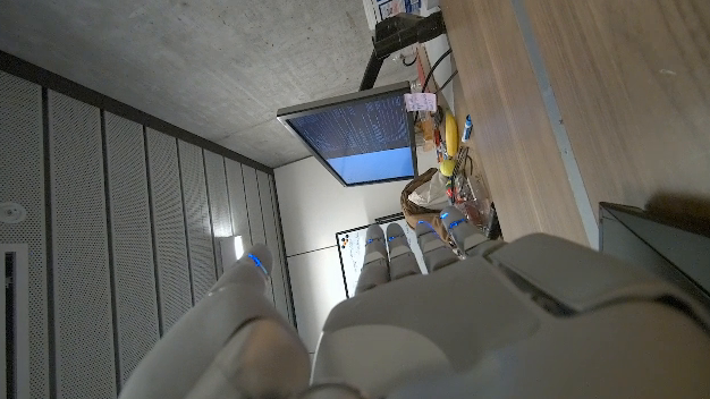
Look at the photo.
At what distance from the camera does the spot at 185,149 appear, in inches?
66.7 inches
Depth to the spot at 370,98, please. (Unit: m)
0.655 metres
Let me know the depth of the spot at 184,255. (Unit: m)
1.508 metres
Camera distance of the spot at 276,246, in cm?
236.6 centimetres
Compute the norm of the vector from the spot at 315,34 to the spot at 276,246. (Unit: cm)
168.9 centimetres
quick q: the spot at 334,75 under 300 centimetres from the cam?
yes
